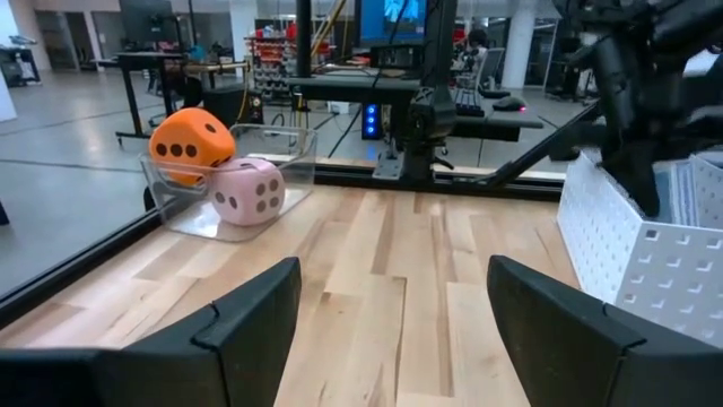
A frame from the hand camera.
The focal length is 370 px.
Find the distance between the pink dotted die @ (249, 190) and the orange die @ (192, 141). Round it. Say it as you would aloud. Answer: Four inches
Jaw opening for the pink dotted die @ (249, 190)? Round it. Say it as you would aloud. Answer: Four inches
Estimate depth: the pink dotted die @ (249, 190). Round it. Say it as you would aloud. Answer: Twenty inches
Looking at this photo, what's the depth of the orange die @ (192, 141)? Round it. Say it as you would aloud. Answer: Nineteen inches
